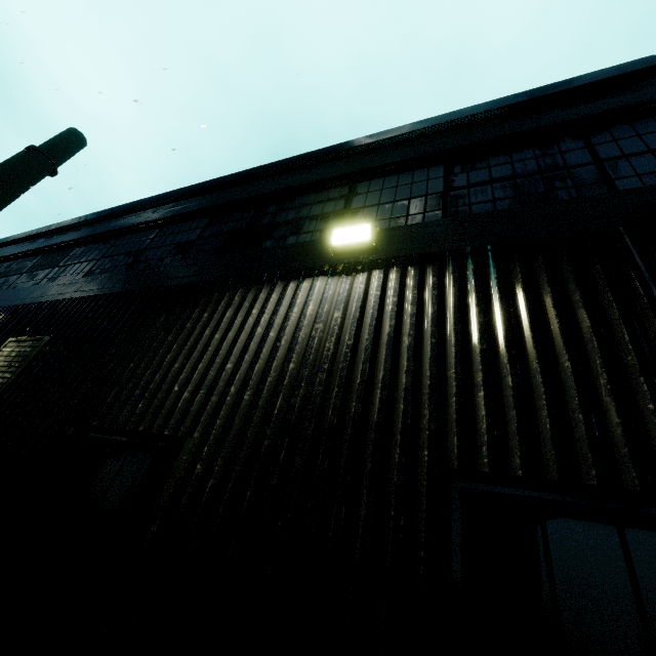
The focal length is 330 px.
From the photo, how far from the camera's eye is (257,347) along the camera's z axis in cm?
306

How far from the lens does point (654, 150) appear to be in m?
3.15

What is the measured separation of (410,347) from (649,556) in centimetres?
158

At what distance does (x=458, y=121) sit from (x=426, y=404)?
13.5 feet

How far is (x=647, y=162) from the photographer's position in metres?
3.08

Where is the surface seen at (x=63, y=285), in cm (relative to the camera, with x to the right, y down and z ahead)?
(-463, -74, 573)

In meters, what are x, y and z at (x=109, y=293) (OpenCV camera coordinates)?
(-3.26, -0.51, 4.89)

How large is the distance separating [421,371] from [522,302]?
35.9 inches

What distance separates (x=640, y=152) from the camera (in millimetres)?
3197

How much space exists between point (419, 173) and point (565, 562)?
4.20 metres

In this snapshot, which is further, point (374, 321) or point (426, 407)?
point (374, 321)

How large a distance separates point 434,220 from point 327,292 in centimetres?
134

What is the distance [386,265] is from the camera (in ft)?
10.4

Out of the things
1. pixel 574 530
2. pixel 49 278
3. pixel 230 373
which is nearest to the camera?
pixel 574 530

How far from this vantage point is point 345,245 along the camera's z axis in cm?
345

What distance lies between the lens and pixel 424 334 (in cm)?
253

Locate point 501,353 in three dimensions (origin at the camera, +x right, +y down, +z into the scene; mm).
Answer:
(1177, 170, 2223)

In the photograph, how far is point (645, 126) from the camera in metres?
3.41

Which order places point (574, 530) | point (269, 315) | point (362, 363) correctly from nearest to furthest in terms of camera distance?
point (574, 530)
point (362, 363)
point (269, 315)

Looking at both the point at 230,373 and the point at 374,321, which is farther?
the point at 230,373

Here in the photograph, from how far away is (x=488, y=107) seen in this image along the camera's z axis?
425 centimetres

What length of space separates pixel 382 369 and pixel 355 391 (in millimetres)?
263

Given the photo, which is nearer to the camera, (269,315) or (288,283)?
(269,315)
